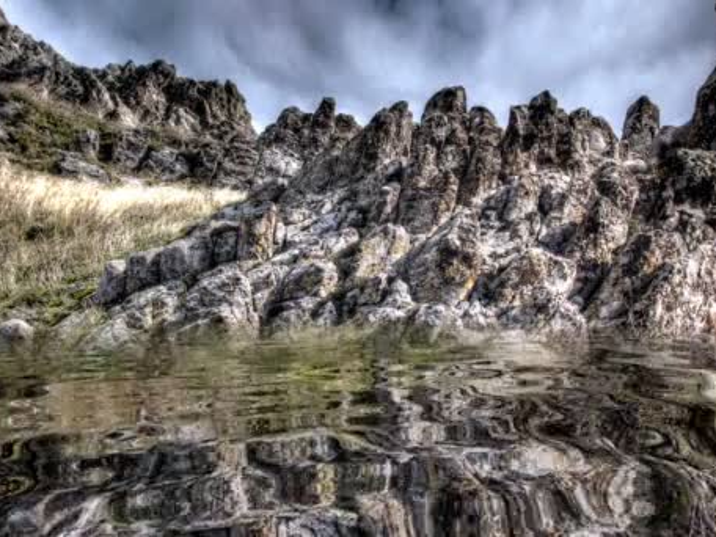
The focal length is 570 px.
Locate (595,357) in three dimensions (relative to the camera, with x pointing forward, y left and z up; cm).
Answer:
(355, -148, -55)

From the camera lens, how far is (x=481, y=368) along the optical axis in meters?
3.13

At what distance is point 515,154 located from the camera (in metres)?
8.79

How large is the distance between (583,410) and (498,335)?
2.81 metres

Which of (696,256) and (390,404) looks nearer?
(390,404)

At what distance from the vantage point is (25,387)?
9.67 ft

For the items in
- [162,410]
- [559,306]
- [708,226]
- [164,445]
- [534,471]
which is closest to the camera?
[534,471]

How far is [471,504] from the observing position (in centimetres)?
131

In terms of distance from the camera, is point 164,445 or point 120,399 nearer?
point 164,445

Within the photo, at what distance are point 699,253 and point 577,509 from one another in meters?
5.54

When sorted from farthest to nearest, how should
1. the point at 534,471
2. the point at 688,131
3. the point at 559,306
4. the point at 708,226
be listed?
the point at 688,131 → the point at 708,226 → the point at 559,306 → the point at 534,471

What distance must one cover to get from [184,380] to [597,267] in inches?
196

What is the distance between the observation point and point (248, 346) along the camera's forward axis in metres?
4.58

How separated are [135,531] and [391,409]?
114 cm

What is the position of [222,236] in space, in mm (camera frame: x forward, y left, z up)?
(7405, 1749, 415)

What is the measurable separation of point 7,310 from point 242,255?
267 centimetres

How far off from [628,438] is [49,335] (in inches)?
217

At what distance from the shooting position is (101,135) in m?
46.1

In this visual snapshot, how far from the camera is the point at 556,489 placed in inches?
54.1

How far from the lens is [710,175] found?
23.3 feet

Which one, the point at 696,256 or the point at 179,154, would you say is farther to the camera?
the point at 179,154

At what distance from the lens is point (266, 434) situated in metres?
1.89

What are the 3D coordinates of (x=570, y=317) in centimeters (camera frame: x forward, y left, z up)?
(530, -197, -46)
